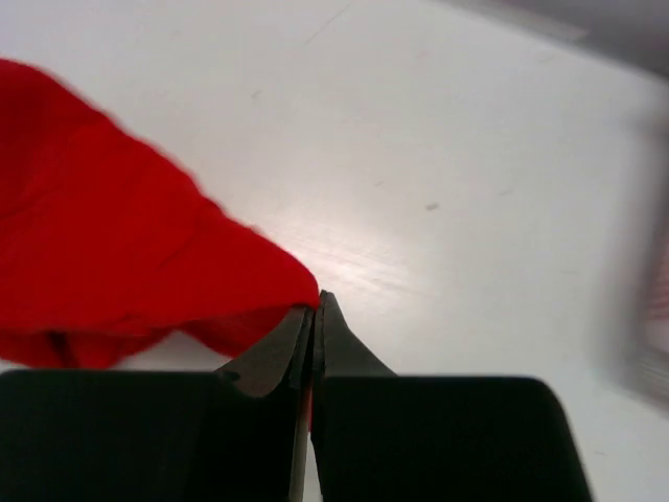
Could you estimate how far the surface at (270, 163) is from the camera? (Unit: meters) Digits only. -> 0.401
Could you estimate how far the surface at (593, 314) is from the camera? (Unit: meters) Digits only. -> 0.389
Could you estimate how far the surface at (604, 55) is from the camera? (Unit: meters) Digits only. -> 0.435
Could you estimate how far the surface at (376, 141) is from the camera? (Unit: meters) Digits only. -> 0.408
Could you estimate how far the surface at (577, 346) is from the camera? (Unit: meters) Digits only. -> 0.383
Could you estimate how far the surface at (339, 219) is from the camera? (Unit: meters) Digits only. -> 0.394
